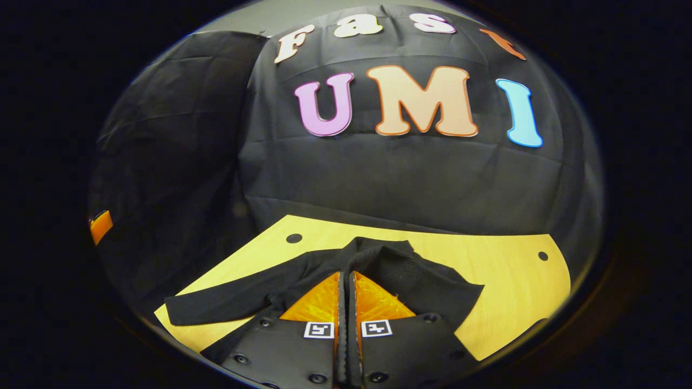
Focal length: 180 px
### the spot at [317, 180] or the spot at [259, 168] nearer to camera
That would be the spot at [317, 180].

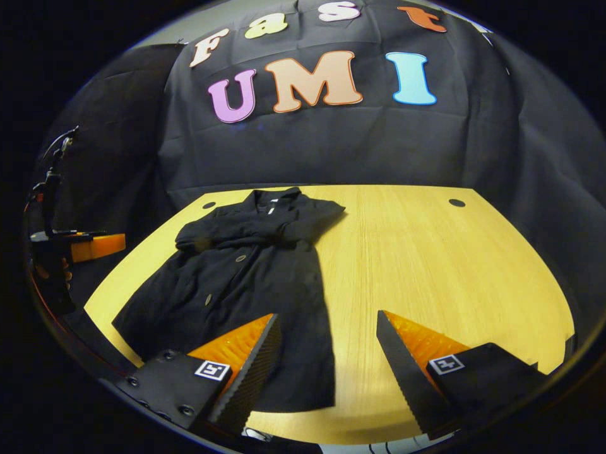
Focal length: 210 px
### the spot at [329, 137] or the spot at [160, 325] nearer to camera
That would be the spot at [160, 325].

